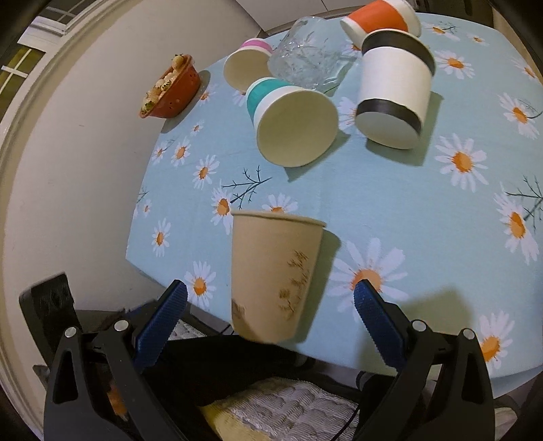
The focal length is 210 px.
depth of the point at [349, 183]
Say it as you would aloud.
seven inches

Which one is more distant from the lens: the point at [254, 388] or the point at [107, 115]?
the point at [107, 115]

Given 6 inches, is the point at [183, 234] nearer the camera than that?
no

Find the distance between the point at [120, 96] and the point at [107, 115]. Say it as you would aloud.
four inches

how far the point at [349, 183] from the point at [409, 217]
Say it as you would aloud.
two inches

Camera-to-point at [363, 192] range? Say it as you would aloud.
six inches

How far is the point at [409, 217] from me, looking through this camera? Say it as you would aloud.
five inches

